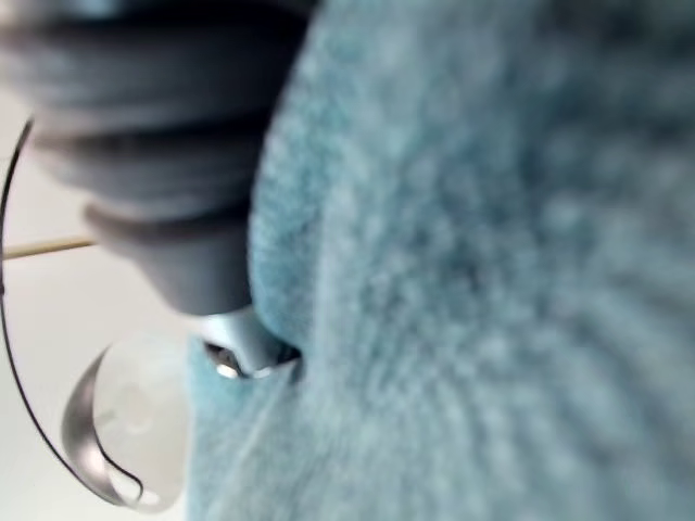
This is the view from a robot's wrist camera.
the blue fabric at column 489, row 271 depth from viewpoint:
5 cm
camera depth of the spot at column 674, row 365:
3 cm
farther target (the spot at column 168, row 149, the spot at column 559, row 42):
The spot at column 168, row 149
